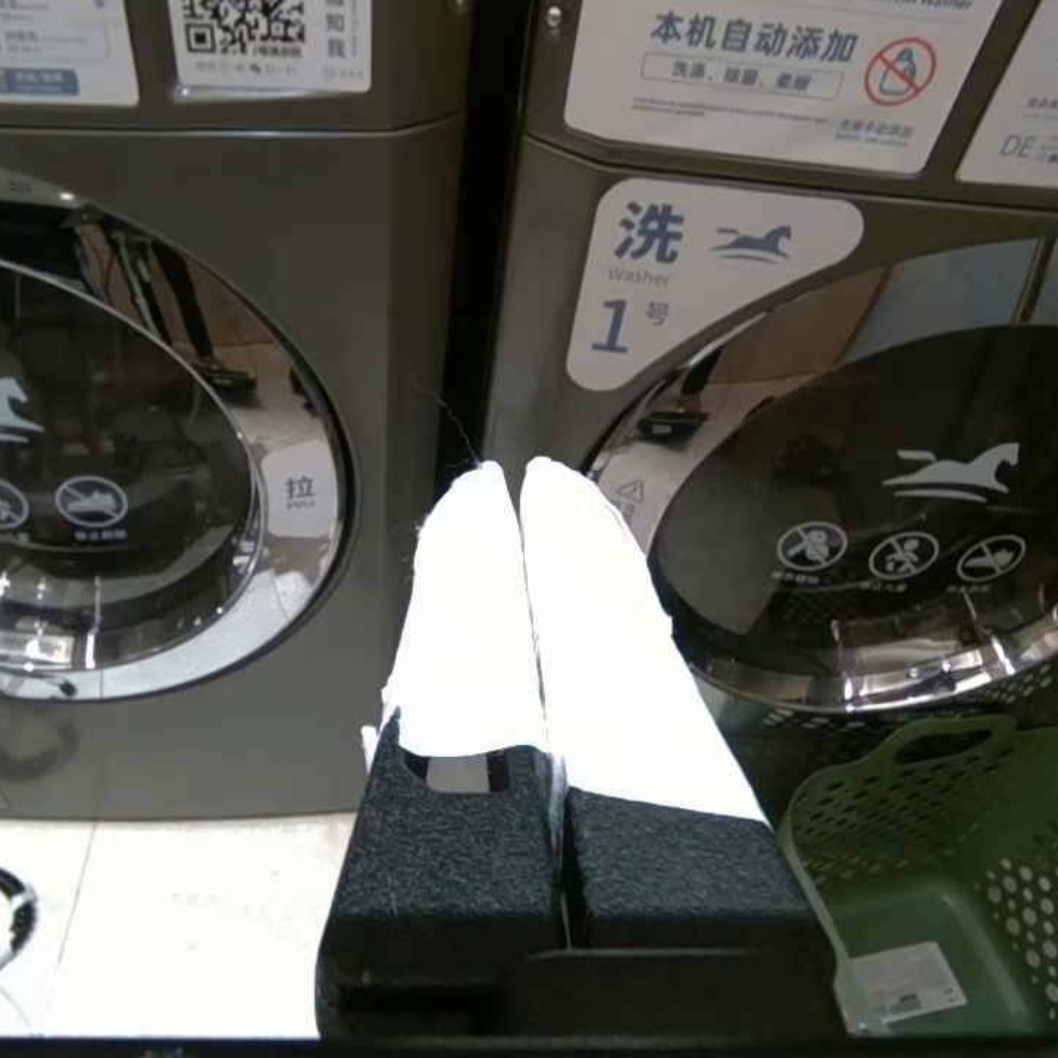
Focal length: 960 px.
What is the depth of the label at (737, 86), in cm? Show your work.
Real size ~ 19.2 cm
Edge pixels: (569, 86), (960, 86)
Apparent size = 960 - 569 = 391 px
Depth = focal length * real size / apparent size = 960 * 19.2 / 391 = 47.1 cm
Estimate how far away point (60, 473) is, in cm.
71.6
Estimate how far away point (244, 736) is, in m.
1.005
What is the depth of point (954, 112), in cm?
48.1
